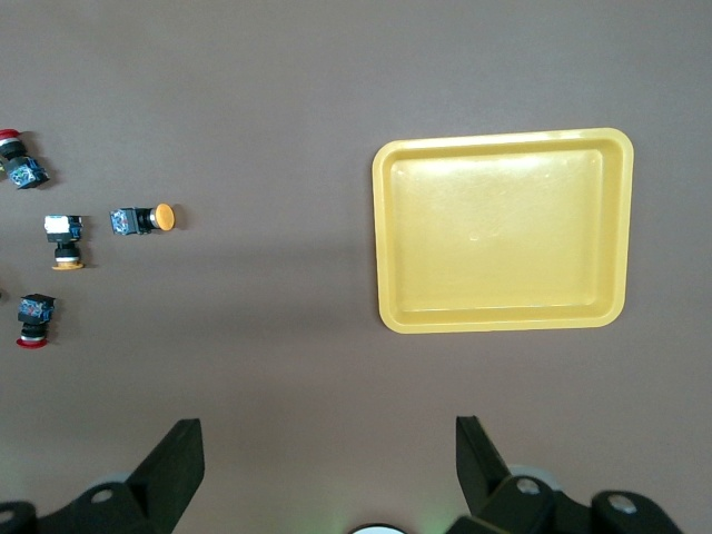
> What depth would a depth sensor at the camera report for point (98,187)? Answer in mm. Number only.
626
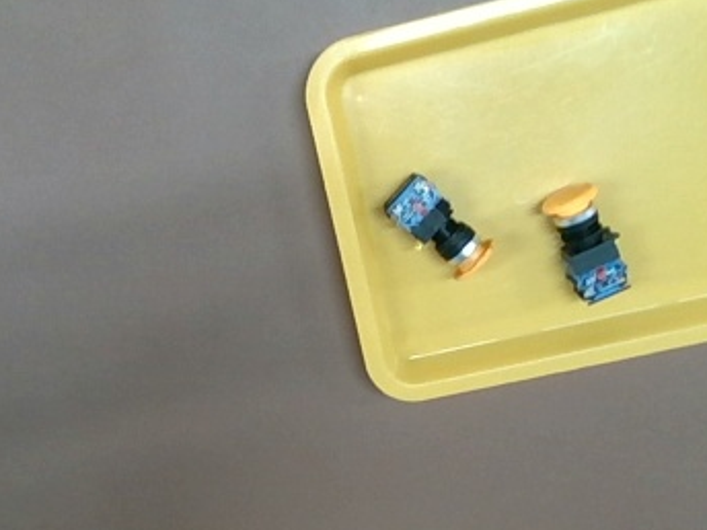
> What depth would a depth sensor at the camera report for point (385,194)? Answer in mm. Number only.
594
